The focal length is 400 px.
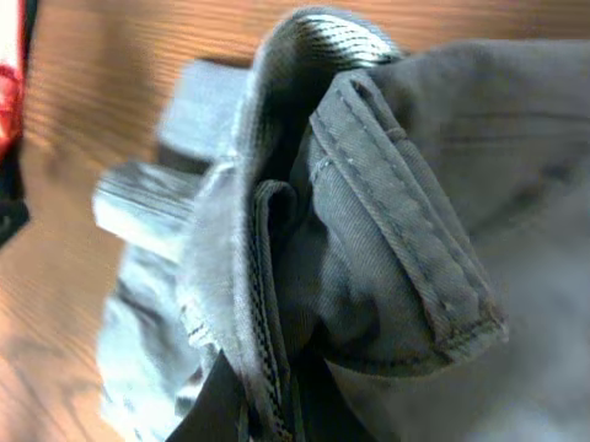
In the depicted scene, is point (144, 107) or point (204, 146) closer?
point (204, 146)

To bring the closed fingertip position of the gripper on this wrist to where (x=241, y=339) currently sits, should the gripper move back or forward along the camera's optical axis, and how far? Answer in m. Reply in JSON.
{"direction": "back", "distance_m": 0.017}

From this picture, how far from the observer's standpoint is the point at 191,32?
31.6 centimetres

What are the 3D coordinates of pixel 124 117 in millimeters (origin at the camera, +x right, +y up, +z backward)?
(-151, 92, -343)

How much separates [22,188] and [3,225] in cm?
18.1

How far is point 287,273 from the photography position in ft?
0.310

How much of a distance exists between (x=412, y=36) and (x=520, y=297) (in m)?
0.167

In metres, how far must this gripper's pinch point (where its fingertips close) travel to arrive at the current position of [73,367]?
0.356

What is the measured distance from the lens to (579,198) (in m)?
0.219

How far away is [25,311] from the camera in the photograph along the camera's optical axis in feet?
1.287

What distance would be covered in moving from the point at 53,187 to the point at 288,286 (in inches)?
14.66

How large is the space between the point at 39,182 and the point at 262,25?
272 millimetres

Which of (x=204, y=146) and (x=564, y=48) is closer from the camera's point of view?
(x=564, y=48)

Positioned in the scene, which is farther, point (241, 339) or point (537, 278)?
point (537, 278)

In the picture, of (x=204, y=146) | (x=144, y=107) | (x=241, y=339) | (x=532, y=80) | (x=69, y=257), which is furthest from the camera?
(x=69, y=257)

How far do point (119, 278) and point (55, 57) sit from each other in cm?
23.3

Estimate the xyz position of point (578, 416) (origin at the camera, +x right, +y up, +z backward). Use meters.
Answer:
(0.148, -0.103, -0.218)

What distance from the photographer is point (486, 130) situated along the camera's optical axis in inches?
8.76

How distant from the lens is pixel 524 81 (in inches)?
8.57

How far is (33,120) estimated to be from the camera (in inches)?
15.30

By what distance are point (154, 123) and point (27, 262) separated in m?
0.209

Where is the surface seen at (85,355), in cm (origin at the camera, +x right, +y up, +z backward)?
(-19.6, -12.6, -35.9)

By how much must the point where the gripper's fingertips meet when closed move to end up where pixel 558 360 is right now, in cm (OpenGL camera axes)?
(14.5, -3.9, -12.4)

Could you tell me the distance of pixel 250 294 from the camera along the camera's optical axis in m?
0.080

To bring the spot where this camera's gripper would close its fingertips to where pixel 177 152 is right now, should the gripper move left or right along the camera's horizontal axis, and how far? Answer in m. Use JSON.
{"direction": "left", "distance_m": 0.089}

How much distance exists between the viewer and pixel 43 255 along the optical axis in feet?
1.251

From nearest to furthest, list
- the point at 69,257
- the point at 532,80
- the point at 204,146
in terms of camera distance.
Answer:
the point at 532,80 < the point at 204,146 < the point at 69,257
